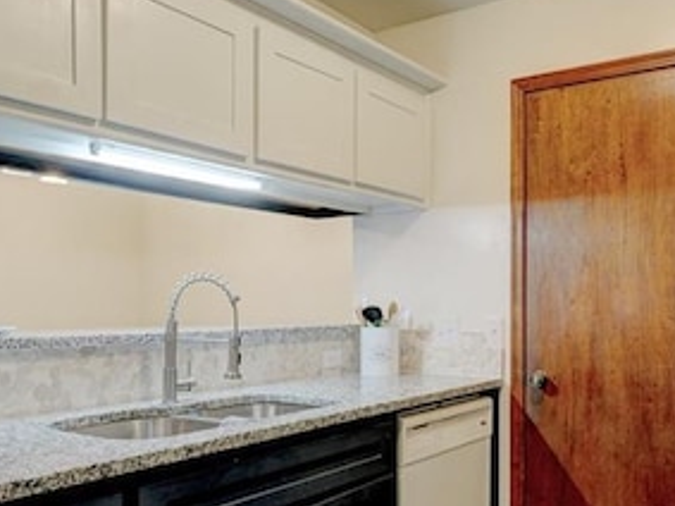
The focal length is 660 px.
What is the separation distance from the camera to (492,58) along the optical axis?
280 centimetres

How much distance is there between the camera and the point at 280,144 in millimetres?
2297

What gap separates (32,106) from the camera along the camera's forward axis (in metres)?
1.72

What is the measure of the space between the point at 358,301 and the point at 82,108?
5.26 ft

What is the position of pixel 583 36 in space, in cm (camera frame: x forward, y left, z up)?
(255, -97, 84)

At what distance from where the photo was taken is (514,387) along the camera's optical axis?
2.58 m

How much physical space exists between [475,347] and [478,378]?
14 centimetres

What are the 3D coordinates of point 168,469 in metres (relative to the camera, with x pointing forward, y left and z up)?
(1.45, 0.35, -0.46)

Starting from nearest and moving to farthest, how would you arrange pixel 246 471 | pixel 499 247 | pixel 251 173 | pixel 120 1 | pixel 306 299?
pixel 246 471 → pixel 120 1 → pixel 251 173 → pixel 499 247 → pixel 306 299

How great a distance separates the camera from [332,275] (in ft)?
12.3

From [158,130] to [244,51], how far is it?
0.43 metres

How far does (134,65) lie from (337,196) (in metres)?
0.99

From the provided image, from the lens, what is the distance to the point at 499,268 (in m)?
2.67

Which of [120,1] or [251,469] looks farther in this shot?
[120,1]

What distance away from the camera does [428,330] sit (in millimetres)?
2850

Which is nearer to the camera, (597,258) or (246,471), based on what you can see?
(246,471)

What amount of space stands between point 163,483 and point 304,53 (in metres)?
1.52

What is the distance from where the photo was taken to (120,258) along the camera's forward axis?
4.51m

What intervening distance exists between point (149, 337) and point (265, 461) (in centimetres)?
72

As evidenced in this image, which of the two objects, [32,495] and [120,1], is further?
[120,1]

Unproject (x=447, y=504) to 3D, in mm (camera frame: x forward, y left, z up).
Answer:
(2272, -397, -906)

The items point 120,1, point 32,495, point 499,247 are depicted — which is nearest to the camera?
point 32,495

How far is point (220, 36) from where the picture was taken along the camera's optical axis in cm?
214
